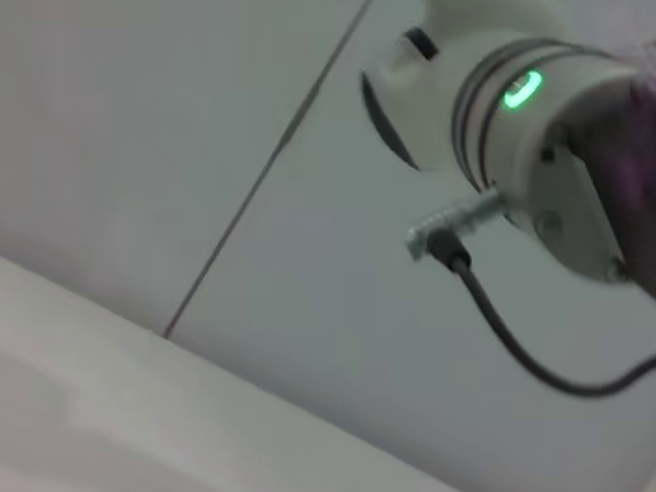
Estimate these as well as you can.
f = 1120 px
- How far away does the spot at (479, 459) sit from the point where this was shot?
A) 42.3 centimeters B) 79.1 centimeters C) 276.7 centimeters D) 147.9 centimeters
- B)
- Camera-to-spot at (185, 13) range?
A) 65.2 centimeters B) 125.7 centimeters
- A)
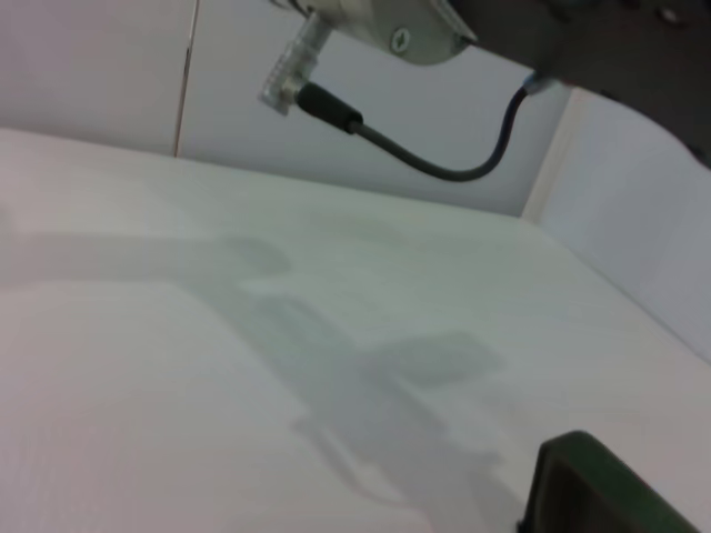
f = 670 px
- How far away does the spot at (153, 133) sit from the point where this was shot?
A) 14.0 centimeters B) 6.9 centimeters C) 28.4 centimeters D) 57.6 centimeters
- D)
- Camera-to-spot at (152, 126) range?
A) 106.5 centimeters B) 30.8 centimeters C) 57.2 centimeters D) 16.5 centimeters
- C)
